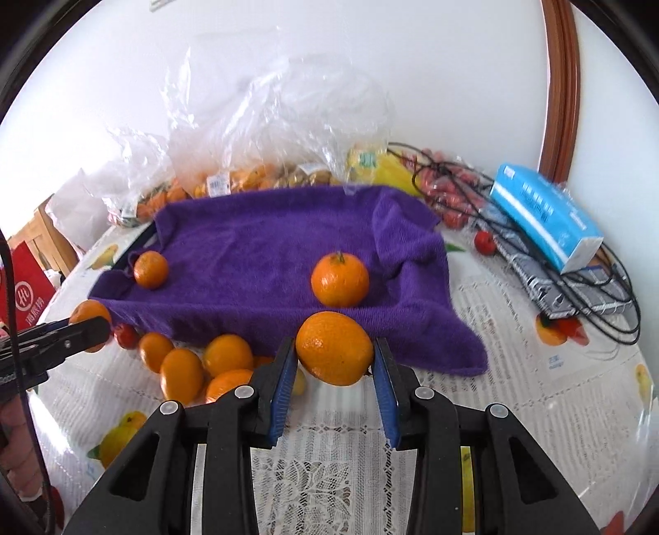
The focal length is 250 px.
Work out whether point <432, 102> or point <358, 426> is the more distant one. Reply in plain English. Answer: Point <432, 102> is the more distant one.
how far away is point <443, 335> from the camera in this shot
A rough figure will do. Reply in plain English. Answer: Approximately 15 cm.
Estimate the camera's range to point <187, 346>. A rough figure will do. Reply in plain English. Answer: Approximately 18 cm.
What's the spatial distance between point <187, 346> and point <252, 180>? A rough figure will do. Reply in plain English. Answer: Looks like 28 cm.
